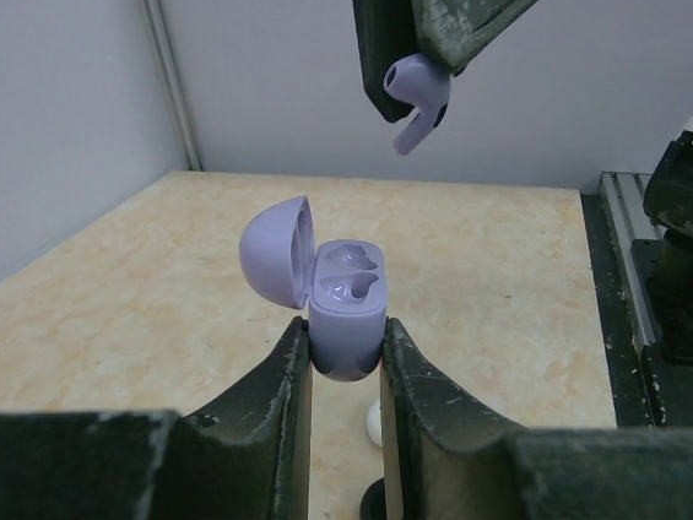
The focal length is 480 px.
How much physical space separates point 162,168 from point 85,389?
553 mm

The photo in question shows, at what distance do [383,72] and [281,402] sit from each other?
0.088 metres

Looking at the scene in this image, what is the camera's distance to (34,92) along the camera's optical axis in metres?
0.640

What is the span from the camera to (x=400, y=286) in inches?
20.80

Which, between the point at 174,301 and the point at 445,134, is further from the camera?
the point at 445,134

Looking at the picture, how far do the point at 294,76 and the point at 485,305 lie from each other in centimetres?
51.8

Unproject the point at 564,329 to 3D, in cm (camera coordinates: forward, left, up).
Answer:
(44.8, -20.5, -6.5)

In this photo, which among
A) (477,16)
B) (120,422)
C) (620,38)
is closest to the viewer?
(120,422)

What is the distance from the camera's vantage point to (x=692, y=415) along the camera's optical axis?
0.352 meters

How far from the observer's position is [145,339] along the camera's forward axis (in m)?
0.487

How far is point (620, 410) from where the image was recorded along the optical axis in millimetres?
375

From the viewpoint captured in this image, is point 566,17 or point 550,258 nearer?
point 550,258

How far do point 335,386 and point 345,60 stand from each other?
544mm

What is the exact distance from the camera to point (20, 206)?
63.7 cm

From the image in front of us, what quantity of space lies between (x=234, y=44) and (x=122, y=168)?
27.9 cm

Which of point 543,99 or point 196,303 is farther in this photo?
point 543,99

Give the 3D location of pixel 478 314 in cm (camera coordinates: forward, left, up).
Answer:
(47.6, -13.2, -5.4)

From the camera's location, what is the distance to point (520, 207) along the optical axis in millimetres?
659

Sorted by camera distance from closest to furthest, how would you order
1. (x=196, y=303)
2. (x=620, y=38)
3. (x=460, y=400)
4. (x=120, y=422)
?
(x=120, y=422)
(x=460, y=400)
(x=196, y=303)
(x=620, y=38)

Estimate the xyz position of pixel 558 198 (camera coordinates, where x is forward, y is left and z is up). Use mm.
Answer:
(675, -299, 87)

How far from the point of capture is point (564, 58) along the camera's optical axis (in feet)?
2.154

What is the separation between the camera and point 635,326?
443 millimetres
